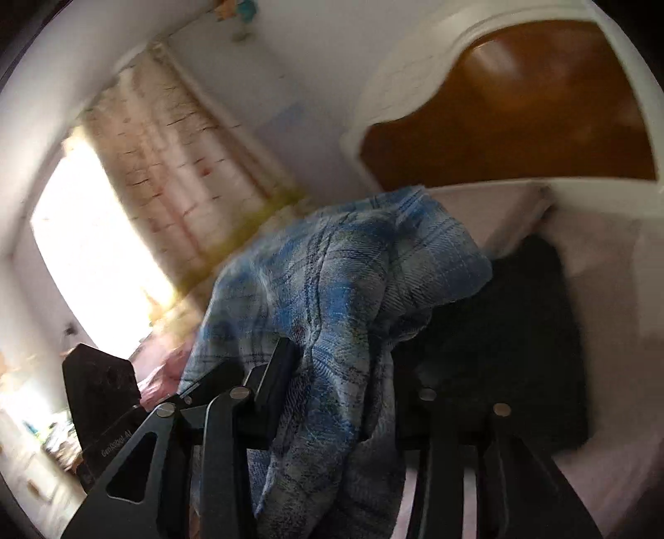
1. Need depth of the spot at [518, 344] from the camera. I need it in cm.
18.1 cm.
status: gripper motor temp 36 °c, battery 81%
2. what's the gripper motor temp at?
the gripper motor is at 36 °c.
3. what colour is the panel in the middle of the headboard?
it's a reddish brown, like polished wood.
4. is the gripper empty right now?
no, it's holding some cloth
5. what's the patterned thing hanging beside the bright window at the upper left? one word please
curtain
